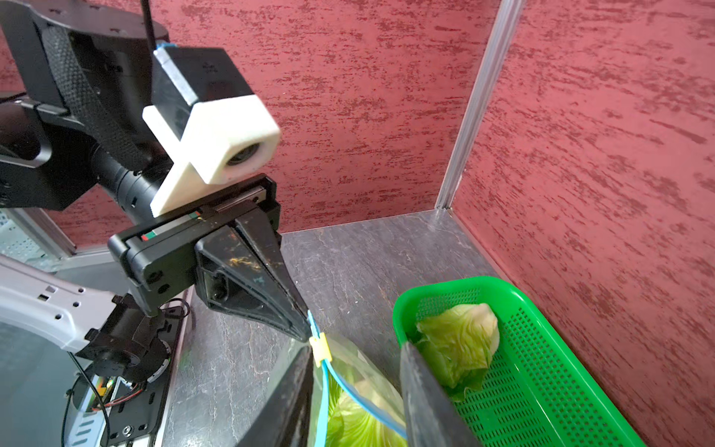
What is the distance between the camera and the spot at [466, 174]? Close to 0.747 m.
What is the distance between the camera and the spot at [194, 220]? Close to 0.146 m.
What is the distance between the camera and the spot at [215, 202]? Close to 0.163 m.
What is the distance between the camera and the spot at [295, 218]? Close to 0.727 m.
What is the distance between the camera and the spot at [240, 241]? Close to 0.149 m.
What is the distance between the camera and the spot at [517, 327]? Close to 0.470 m.
